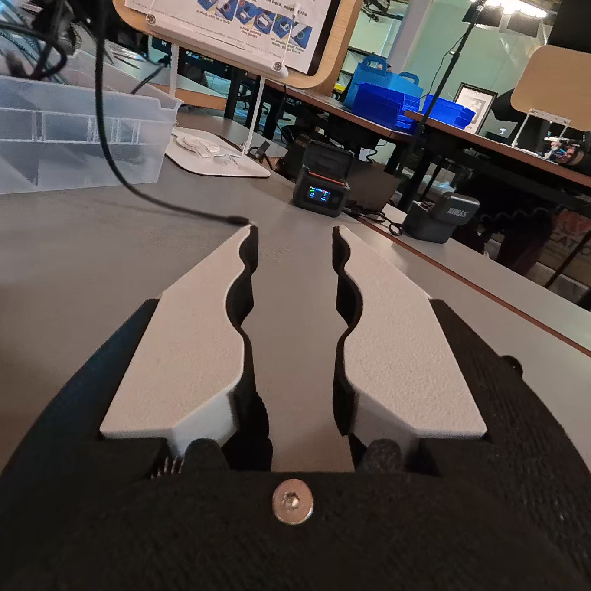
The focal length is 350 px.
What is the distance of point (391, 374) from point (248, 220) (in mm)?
366

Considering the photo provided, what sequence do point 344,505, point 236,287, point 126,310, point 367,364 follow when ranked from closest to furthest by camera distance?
point 344,505 < point 367,364 < point 236,287 < point 126,310

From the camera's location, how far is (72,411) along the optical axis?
0.229 ft

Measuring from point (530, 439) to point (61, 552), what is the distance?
0.243 ft

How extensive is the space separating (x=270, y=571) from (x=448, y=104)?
6.920 ft

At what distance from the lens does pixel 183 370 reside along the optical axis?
7.7 cm

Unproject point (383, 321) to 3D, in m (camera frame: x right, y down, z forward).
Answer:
(0.022, 0.006, 0.088)

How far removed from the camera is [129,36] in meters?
3.740

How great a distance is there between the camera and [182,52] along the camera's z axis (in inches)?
74.02

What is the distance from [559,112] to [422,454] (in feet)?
5.751

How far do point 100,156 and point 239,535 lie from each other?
39.0 cm

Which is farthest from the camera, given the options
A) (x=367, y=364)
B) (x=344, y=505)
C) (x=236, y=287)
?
(x=236, y=287)

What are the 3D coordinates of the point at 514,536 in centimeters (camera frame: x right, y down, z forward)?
(2.9, 3.2, 5.0)

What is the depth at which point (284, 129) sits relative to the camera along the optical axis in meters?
2.618

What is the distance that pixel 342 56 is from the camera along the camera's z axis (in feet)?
8.636

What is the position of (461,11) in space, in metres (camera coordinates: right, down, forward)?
(1.633, -2.810, 3.139)

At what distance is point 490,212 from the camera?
5.670ft

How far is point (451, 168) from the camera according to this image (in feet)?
8.415

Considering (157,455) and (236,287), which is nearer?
(157,455)

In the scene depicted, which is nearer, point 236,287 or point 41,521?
point 41,521

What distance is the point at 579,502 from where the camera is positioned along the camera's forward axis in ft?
0.187

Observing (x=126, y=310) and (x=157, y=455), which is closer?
(x=157, y=455)

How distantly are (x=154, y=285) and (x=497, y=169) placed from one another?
5.422 feet
